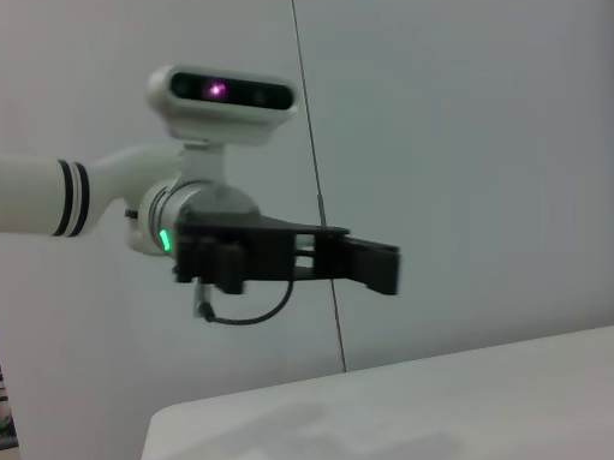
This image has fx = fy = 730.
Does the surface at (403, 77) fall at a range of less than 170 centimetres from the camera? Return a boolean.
true
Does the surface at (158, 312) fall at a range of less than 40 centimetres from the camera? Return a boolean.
false
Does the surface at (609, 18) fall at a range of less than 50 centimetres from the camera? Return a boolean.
false
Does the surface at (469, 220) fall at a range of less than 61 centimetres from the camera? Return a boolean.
false
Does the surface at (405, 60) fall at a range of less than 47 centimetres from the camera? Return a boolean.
false
